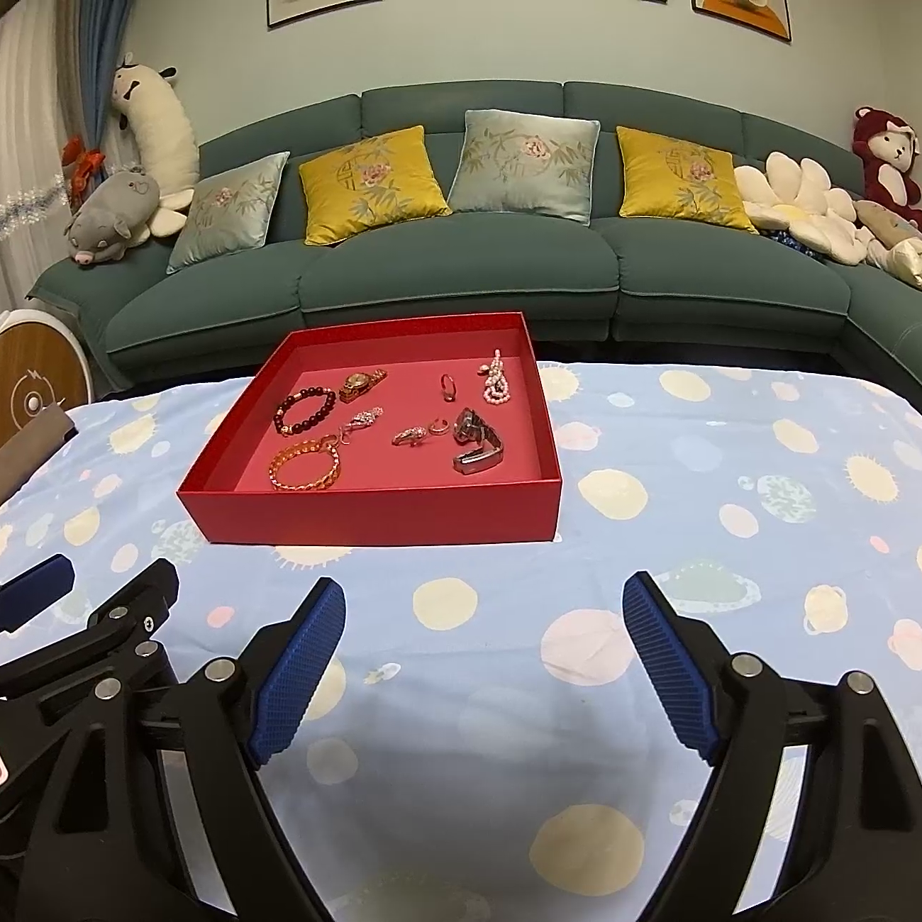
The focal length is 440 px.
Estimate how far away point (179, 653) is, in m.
0.20
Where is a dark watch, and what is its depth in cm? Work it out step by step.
Location: (477, 440)
Opposite edges: (456, 441), (501, 441)
Size in the image = 501 - 456 = 45 px
True size ≈ 3.6 cm
Depth = focal length × true size / size in the image = 440 × 3.6 / 45 = 35.2 cm
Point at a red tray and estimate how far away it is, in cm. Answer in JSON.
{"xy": [374, 527], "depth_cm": 24.7}
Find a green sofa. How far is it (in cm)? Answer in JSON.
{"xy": [467, 284], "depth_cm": 84.5}
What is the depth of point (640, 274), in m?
0.83
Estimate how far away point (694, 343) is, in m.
0.95
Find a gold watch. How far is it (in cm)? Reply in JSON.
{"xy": [362, 381], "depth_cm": 39.1}
